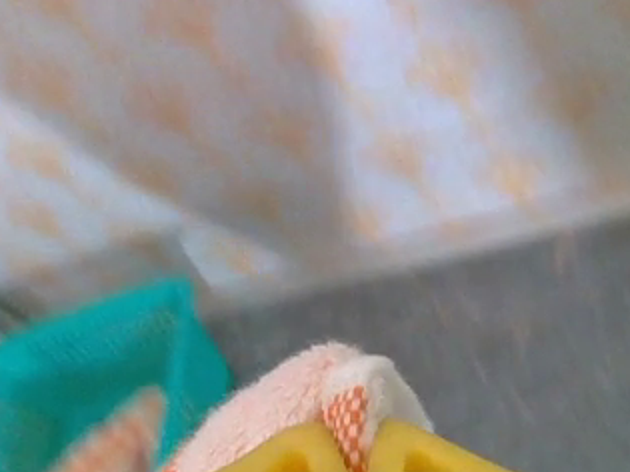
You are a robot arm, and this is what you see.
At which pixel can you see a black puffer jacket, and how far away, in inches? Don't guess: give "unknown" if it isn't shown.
unknown

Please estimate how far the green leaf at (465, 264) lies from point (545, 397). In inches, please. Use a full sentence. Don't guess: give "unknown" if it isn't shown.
unknown

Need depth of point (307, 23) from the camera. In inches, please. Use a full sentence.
Looking through the camera, point (307, 23) is about 20.8 inches away.

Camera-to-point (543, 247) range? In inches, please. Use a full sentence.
The camera's distance to point (543, 247) comes out to 24.2 inches.

